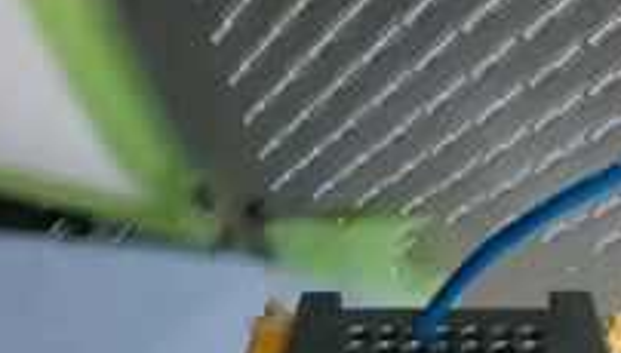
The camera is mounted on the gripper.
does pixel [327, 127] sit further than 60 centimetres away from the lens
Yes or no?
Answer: No
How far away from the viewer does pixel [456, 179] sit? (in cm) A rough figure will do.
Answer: Around 35 centimetres
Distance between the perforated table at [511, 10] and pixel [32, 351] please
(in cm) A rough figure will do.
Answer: Around 39 centimetres
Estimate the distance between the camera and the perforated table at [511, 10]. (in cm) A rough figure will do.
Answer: Around 28 centimetres
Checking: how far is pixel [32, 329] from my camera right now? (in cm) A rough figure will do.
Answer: Around 55 centimetres
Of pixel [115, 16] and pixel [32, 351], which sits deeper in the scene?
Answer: Pixel [32, 351]
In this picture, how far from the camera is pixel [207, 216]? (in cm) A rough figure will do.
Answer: Around 45 centimetres
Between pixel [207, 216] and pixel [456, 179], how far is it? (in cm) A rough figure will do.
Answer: Around 14 centimetres
